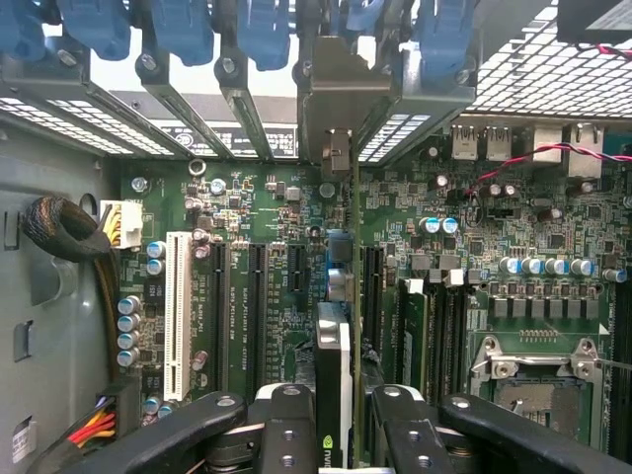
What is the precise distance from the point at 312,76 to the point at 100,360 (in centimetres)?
18.3

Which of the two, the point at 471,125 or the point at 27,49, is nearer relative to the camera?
the point at 27,49

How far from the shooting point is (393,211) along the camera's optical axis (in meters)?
0.21

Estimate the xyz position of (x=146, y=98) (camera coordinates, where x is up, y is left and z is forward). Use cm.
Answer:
(7.8, 9.2, 21.1)

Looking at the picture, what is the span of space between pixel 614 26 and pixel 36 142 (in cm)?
18.6

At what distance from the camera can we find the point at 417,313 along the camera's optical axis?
18.9cm

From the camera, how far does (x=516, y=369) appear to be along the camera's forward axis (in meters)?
0.21

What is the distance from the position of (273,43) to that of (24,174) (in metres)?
0.12

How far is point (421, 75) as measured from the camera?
0.330 feet

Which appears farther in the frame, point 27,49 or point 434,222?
point 434,222

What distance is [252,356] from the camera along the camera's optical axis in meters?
0.21

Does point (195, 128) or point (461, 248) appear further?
point (461, 248)

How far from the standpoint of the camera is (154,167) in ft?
0.68

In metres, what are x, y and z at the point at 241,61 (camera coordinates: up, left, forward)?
(0.046, 0.019, 0.098)

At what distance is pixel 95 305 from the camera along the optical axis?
0.646 feet

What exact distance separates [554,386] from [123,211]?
0.811ft

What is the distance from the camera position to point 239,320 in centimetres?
21.0
